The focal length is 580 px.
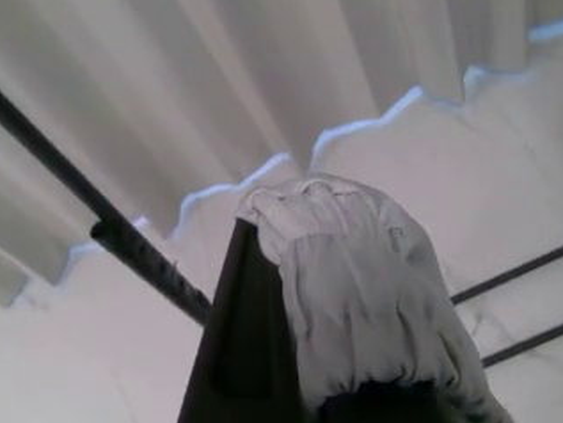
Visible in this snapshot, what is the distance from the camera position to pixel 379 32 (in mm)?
1346

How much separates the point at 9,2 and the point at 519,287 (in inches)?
45.30

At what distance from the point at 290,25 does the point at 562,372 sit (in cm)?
87.9

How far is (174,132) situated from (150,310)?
0.465m

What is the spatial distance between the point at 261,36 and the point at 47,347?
39.25 inches

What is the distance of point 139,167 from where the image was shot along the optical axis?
1.447 meters

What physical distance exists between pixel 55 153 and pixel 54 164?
0.011 metres

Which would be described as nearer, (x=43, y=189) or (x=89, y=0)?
(x=89, y=0)

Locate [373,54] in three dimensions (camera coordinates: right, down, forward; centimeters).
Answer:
(21.4, -36.7, 138.0)

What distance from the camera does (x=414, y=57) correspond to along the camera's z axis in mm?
1432

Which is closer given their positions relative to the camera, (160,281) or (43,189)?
(160,281)

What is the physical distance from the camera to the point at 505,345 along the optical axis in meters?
1.147

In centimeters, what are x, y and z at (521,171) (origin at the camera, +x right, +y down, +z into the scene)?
(53.6, -8.8, 133.6)

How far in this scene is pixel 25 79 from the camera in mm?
1156

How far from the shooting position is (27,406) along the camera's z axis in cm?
143.4

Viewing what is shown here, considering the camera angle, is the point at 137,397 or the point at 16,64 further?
the point at 137,397

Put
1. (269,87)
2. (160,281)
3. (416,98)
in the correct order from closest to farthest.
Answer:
(160,281) < (269,87) < (416,98)

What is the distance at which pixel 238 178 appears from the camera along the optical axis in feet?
5.163

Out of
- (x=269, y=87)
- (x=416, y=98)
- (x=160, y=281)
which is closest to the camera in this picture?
(x=160, y=281)

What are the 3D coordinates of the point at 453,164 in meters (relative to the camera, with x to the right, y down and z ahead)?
(0.408, -0.110, 1.408)

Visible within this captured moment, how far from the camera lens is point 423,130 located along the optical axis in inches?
58.55

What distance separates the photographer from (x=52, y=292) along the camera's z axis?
161.6cm

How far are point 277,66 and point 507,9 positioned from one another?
0.526 meters
